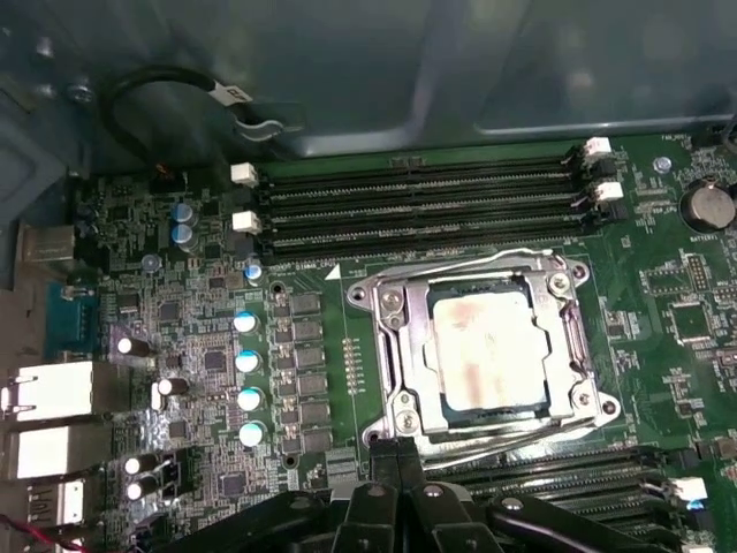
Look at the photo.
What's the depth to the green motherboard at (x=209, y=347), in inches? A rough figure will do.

7

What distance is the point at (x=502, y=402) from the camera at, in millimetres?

171

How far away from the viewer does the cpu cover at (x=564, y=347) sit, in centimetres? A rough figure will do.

18

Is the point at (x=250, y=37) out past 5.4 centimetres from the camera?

yes

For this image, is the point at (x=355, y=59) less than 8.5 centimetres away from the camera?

no

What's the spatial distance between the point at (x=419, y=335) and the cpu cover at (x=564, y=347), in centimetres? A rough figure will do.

6

